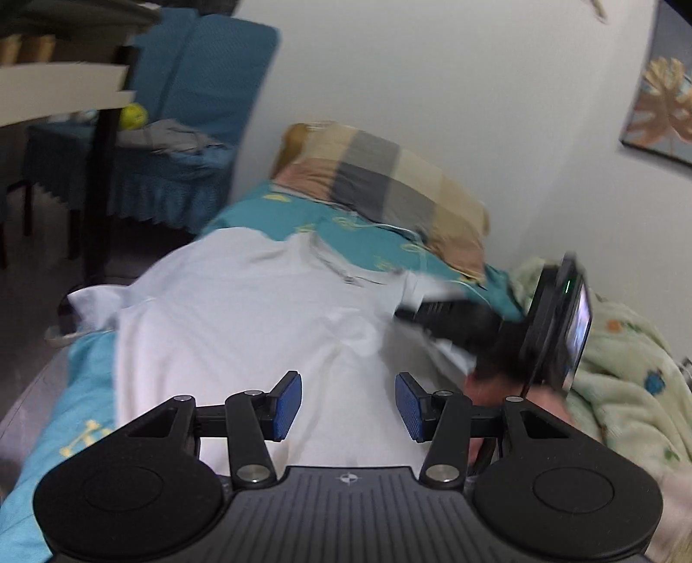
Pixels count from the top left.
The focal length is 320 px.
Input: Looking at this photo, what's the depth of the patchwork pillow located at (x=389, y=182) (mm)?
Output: 958 millimetres, roughly.
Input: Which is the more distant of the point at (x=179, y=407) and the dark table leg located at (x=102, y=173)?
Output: It would be the dark table leg located at (x=102, y=173).
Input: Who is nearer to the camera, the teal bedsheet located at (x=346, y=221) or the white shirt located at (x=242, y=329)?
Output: That's the white shirt.
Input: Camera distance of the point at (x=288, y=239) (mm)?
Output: It's about 530 millimetres away.
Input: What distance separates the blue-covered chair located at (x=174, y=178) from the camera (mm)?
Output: 772 millimetres from the camera.
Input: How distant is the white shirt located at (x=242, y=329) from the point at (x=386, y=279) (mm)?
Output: Looks like 323 millimetres.
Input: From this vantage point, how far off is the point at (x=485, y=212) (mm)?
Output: I'd estimate 1161 millimetres.
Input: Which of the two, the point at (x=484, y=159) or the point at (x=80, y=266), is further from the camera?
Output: The point at (x=484, y=159).
